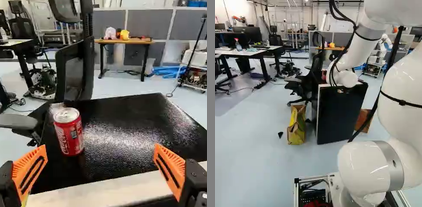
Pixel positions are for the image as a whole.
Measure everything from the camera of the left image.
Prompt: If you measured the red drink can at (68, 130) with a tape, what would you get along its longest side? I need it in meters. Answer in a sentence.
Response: The longest measurement of the red drink can at (68, 130) is around 0.115 m.

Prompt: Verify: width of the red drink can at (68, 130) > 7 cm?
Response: No.

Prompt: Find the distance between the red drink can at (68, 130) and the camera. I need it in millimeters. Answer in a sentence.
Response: The depth of the red drink can at (68, 130) is 283 mm.

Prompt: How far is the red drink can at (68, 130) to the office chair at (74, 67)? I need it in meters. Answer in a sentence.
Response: The distance from the red drink can at (68, 130) to the office chair at (74, 67) is 0.463 m.

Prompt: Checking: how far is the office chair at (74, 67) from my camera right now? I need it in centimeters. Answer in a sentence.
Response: The z-distance from the camera to the office chair at (74, 67) is 65.7 cm.

